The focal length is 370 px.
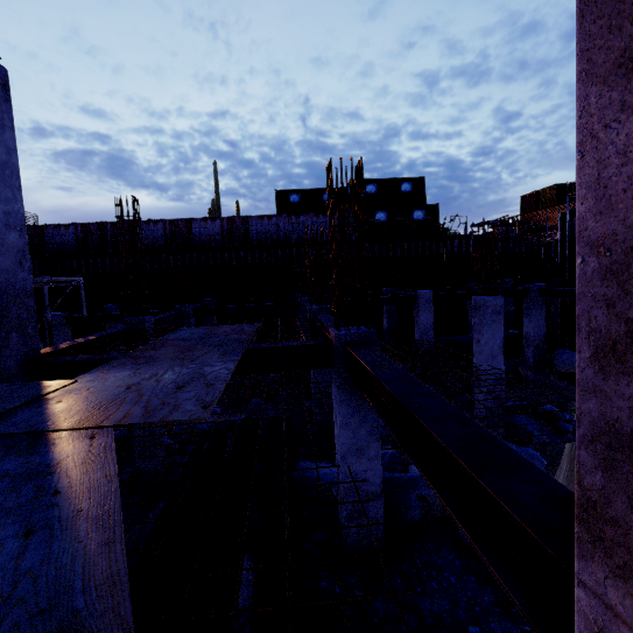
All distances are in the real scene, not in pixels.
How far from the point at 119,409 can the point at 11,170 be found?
4545mm

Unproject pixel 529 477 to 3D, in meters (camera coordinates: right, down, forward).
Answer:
(0.97, 0.73, 1.74)

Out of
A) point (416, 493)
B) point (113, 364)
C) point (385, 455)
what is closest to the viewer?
point (113, 364)

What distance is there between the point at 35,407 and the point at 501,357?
1109 cm

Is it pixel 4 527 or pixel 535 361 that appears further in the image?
pixel 535 361

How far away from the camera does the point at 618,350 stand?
827 mm

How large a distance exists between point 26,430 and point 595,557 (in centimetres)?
307

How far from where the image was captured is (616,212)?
81 centimetres

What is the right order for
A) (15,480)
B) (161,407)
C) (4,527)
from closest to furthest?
(4,527)
(15,480)
(161,407)

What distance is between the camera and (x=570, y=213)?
55.7ft

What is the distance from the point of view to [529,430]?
11160mm

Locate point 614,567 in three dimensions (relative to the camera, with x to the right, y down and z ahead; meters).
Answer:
(0.68, 0.57, 0.88)

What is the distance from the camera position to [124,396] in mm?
3154

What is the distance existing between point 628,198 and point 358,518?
19.3 ft

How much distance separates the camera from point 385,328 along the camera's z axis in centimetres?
2123

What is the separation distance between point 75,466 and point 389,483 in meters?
5.62

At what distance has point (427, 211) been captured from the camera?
27.7m

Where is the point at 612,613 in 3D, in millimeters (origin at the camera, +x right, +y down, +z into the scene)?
(690, 692, 899)

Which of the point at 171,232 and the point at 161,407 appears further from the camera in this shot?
the point at 171,232

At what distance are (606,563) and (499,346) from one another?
11065mm

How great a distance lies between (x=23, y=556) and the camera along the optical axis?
1334 millimetres

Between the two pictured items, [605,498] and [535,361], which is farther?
[535,361]

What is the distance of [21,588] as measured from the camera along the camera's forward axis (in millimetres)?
1194
